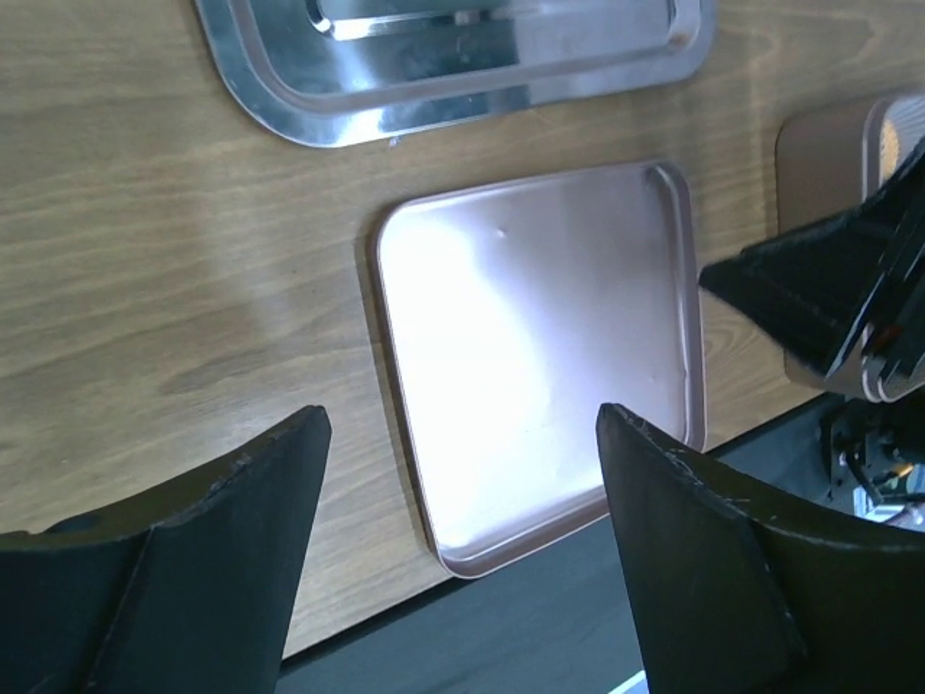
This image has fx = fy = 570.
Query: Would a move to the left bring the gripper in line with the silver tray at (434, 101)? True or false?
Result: true
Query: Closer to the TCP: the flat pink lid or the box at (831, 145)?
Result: the flat pink lid
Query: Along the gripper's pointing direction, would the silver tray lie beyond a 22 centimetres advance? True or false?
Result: false
